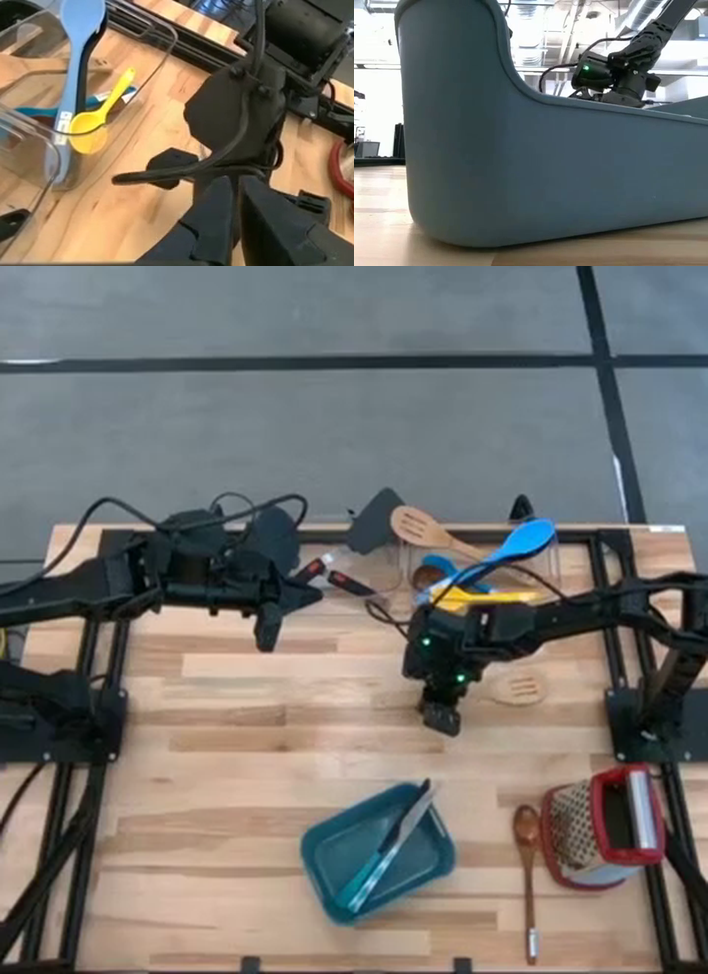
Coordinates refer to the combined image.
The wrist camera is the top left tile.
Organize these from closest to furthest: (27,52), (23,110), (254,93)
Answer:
(254,93) → (23,110) → (27,52)

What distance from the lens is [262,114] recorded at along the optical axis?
0.846 feet

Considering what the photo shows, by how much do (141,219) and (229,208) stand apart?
34.7 centimetres

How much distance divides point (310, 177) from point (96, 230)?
0.322m

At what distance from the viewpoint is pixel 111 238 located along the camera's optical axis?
39.1 cm

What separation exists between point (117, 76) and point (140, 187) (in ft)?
0.666

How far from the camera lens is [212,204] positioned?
0.084 meters

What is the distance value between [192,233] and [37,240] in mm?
340

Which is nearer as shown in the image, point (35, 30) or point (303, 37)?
point (303, 37)

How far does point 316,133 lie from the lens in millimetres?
625

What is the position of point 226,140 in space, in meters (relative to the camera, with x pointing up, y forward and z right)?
(-0.005, 0.265, 0.036)

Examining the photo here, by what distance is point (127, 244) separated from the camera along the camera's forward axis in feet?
1.285

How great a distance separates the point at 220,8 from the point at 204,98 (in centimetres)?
246.0

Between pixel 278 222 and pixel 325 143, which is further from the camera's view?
pixel 325 143

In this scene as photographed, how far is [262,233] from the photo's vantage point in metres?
0.077

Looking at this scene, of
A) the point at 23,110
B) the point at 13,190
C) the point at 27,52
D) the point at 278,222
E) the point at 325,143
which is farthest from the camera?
the point at 325,143

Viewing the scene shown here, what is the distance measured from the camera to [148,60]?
624mm

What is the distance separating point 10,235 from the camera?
344 mm

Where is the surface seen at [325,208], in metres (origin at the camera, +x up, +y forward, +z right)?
(-0.069, 0.333, 0.138)

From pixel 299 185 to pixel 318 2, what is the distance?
0.977 ft

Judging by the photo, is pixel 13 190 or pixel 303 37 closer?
pixel 303 37

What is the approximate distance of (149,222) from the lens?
1.369ft

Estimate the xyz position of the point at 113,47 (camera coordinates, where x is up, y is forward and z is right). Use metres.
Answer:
(0.140, 0.618, -0.102)
